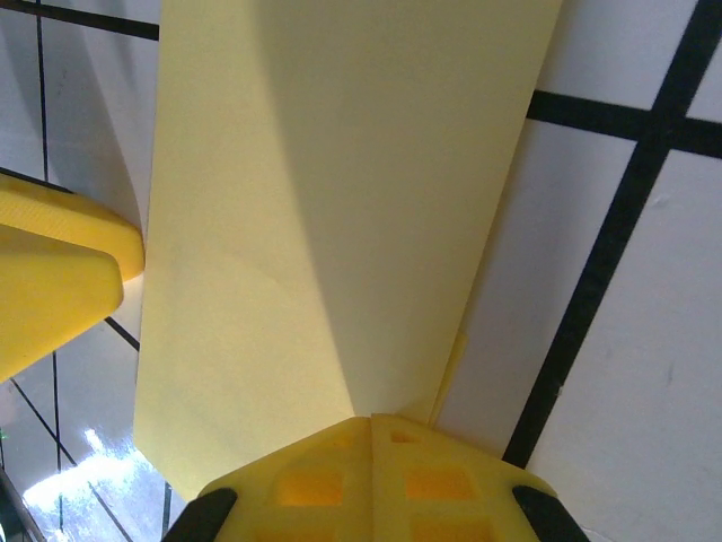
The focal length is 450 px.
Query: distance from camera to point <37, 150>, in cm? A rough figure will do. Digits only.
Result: 18
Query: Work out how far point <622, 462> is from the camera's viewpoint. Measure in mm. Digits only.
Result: 66
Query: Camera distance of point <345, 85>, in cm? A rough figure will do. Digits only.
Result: 8
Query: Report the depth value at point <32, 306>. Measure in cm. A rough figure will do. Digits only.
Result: 10
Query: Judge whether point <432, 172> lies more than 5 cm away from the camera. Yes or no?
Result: Yes.
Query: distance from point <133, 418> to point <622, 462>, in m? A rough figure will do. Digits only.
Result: 0.16
